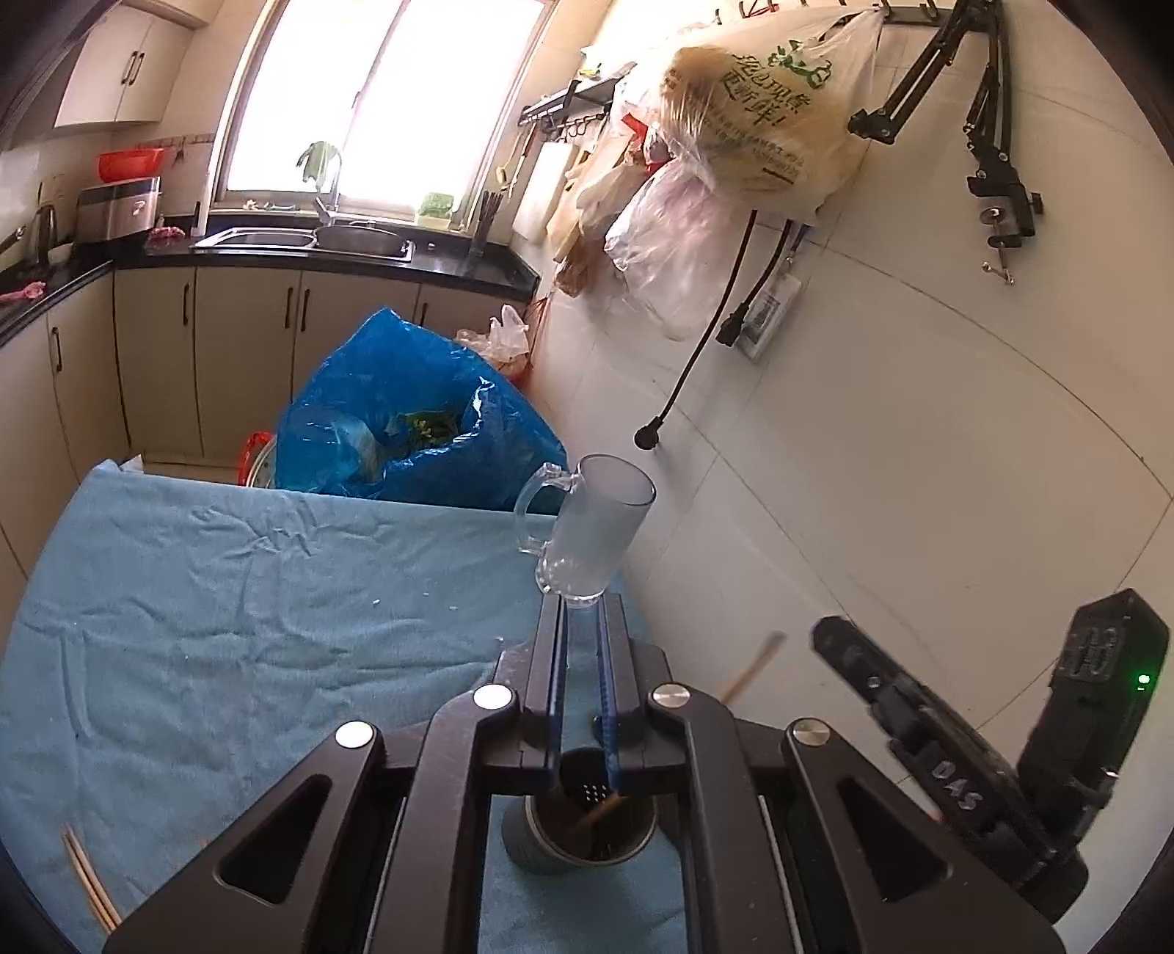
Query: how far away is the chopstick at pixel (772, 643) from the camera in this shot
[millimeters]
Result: 459
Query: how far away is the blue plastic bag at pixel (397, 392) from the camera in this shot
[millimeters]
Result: 683
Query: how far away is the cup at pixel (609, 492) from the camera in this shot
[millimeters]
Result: 411
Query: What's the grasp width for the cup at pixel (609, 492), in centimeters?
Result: 11.9
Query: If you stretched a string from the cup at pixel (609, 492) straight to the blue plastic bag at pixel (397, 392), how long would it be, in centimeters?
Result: 45.6
